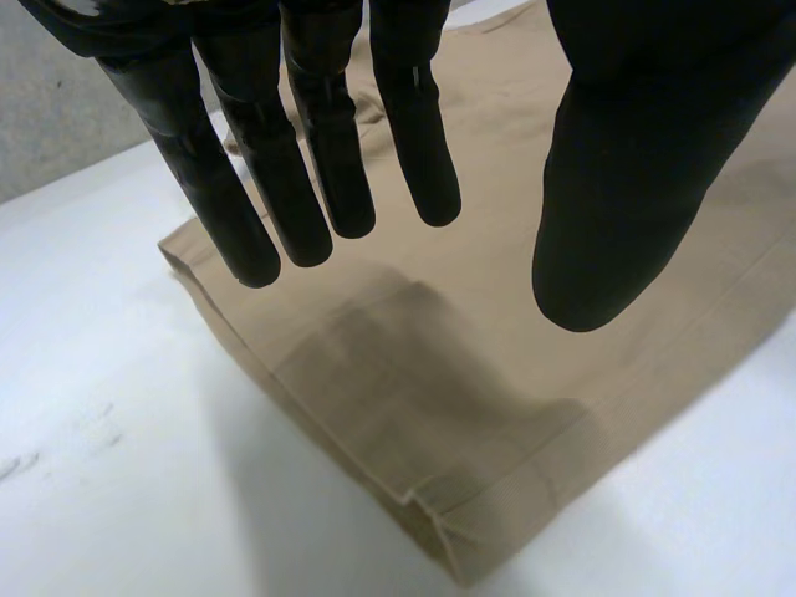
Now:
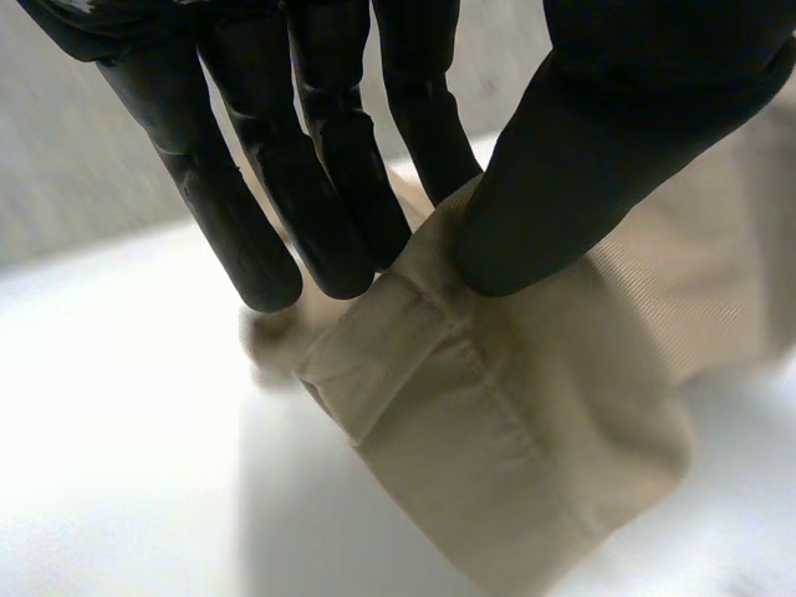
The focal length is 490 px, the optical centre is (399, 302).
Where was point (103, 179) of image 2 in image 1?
out of view
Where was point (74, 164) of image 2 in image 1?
out of view
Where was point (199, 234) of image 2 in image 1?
[88, 184]
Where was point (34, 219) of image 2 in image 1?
out of view
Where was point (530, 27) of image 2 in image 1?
out of view
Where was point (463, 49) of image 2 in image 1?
out of view
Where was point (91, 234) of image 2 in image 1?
out of view
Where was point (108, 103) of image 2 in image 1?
out of view
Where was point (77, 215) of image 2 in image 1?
out of view
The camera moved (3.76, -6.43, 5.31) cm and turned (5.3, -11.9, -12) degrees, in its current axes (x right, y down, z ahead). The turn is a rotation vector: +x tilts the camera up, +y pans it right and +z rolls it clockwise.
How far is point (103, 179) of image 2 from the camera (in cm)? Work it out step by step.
Match in image 1: out of view, so can't triangulate
Depth by eye ≈ 63.7 cm
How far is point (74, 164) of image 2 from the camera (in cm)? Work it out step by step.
Match in image 1: out of view, so can't triangulate
Depth by eye ≈ 62.2 cm
